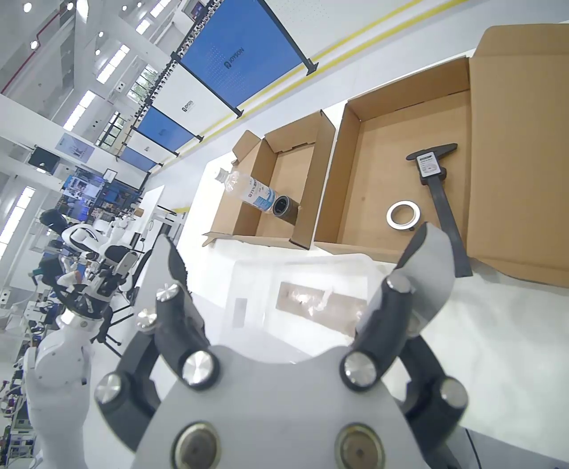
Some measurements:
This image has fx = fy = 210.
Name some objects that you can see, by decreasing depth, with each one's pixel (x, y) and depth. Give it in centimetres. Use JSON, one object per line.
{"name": "blue partition panel", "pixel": [134, 158], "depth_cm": 546.8}
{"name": "white partition panel", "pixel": [138, 142], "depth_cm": 496.9}
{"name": "blue partition panel", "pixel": [156, 125], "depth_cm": 431.0}
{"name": "white partition panel", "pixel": [182, 98], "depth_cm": 346.9}
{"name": "blue partition panel", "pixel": [240, 51], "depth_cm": 238.5}
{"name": "white partition panel", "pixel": [314, 25], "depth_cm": 195.9}
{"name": "small open cardboard box", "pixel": [293, 159], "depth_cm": 60.6}
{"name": "clear plastic bottle", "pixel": [243, 186], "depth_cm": 49.5}
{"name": "white plastic bin", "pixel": [253, 325], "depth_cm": 49.3}
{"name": "black cylindrical part", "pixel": [285, 208], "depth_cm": 44.9}
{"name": "brown packaged item", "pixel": [342, 313], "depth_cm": 36.4}

